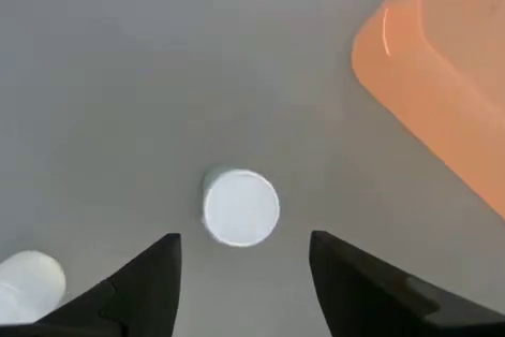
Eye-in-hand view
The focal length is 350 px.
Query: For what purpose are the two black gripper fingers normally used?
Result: They are normally used to grasp and hold objects.
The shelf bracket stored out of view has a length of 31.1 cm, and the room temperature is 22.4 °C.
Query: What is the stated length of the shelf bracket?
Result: The stated length of the shelf bracket is 31.1 cm.
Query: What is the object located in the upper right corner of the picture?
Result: It is a smooth orange object with a rounded corner, resembling a tray or bin.
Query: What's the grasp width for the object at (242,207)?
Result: 2.9cm
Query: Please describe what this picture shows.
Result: The picture shows a grey surface with a white, round-topped object between two black gripper fingers, another whitish object at the lower left, and part of an orange object at the upper right.
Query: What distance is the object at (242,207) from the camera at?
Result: 12.4cm
